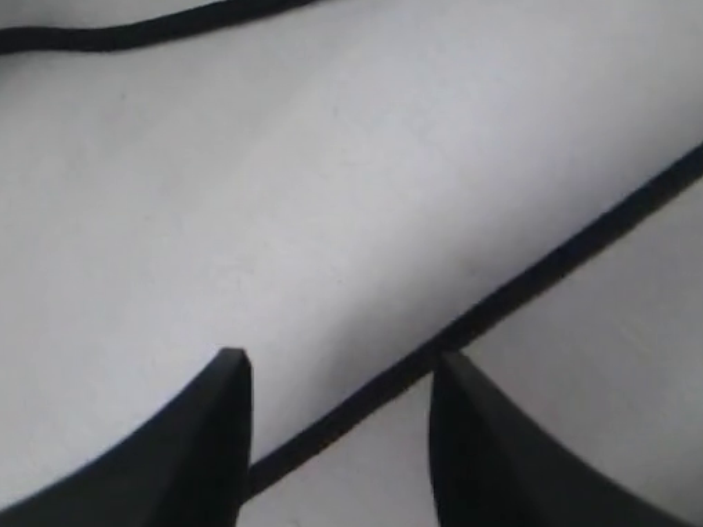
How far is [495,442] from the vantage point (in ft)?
0.290

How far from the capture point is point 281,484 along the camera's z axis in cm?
17.6

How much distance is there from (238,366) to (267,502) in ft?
0.270

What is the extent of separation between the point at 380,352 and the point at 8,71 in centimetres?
12.8

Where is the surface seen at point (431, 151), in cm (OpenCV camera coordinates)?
(2.0, -2.8, 16.9)

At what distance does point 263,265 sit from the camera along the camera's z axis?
0.575ft

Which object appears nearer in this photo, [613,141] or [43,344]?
[613,141]

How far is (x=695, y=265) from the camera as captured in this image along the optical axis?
0.161 meters

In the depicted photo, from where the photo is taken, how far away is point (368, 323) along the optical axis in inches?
6.76

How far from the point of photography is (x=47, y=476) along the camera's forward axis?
18.7 centimetres

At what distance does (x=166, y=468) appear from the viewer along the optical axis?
0.254ft

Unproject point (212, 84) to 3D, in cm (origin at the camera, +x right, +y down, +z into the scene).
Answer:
(-3.7, -4.7, 17.6)

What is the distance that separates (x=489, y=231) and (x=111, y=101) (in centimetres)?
10.6

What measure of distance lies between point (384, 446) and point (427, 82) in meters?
0.091

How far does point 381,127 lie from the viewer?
0.558ft

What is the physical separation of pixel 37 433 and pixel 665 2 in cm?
19.3

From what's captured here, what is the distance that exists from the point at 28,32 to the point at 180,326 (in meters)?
0.092

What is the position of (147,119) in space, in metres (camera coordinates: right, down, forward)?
(-0.055, -0.039, 0.179)

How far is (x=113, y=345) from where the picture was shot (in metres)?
0.182
